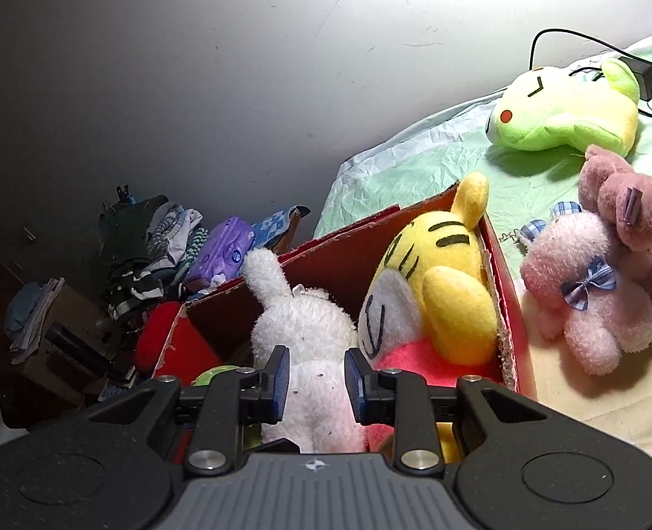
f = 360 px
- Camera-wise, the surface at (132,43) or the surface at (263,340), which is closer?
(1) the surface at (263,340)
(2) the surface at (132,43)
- (1)
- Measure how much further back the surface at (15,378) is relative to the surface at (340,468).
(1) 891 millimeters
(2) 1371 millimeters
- (2)
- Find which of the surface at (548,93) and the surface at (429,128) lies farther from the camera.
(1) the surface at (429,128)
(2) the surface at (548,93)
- (1)
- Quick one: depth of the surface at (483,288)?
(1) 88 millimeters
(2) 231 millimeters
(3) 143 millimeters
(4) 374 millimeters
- (3)
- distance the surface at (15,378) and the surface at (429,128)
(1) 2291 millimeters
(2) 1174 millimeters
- (1)
